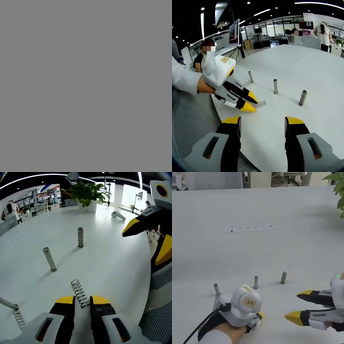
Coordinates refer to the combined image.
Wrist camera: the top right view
(1) Need depth of the point at (242,139) from the camera. Use cm. Return JSON.
Solution: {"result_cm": 16.1}
(2) Say which is more distant from the camera: the point at (258,119) or the point at (245,45). Return JSON.
Solution: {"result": "point at (245,45)"}
(3) The point at (241,51) is how far from the camera (cm)? Return JSON.
Solution: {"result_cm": 79.4}
(4) The point at (224,87) is how far from the camera (cm)? Return JSON.
Solution: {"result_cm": 19.3}
